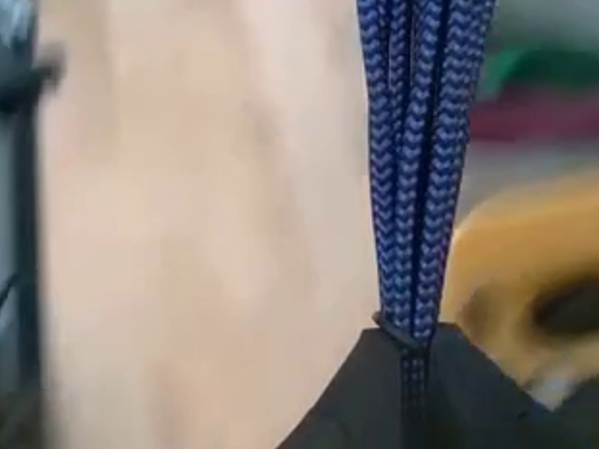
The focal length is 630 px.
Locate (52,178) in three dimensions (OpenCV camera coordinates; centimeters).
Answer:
(-15.1, -2.8, 39.5)

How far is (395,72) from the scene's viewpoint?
0.102 m

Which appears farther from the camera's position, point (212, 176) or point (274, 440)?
point (212, 176)

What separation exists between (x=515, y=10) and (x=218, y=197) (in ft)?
0.641

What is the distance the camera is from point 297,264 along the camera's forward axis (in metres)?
0.329

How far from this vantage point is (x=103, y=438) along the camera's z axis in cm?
31.1

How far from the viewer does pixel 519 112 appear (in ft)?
1.004

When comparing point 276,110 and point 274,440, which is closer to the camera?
point 274,440

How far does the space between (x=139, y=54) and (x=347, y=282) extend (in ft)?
0.726

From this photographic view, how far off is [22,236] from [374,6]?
33.0 cm

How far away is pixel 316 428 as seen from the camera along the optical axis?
68 millimetres

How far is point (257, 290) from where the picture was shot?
1.078 ft

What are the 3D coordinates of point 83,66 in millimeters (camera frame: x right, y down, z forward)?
(-144, -106, 434)

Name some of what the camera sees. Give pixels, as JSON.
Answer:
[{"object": "blue braided cable", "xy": [418, 110]}]

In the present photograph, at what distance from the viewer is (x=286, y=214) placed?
1.133ft

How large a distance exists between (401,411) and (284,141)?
0.304m

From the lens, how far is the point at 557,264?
25.5 centimetres

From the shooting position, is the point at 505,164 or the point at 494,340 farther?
the point at 505,164
